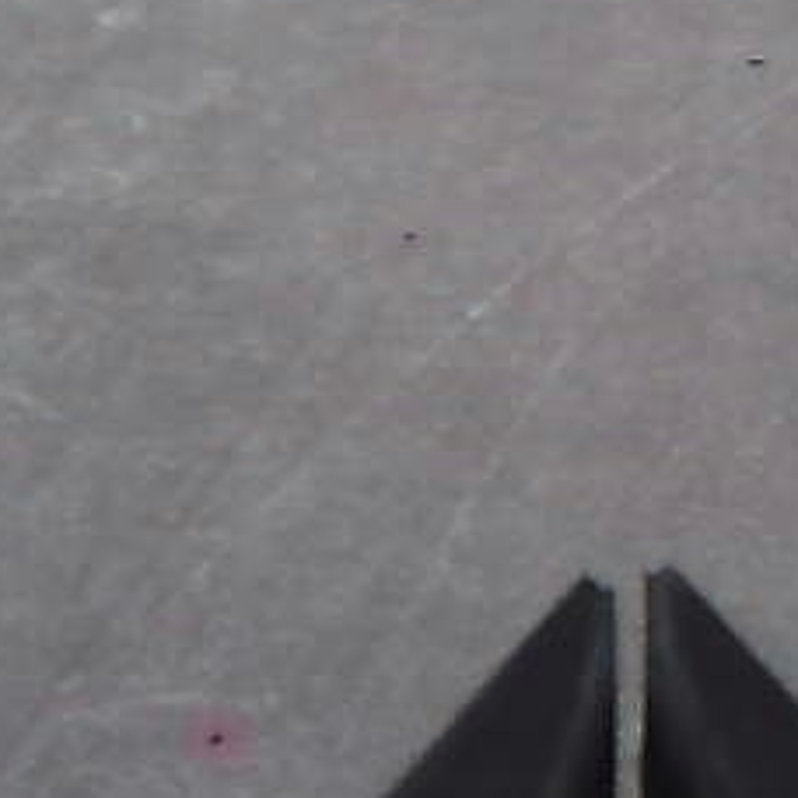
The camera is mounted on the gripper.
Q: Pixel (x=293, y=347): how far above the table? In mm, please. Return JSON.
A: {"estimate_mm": 0}
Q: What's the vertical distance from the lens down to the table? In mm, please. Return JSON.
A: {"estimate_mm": 205}
